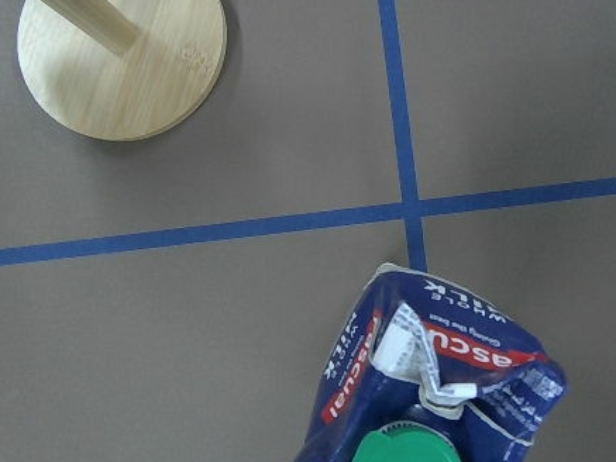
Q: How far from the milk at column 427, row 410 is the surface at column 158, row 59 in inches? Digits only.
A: 11
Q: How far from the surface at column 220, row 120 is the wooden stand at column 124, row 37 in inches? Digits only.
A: 3
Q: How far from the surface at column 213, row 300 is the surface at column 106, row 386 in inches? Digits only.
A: 3
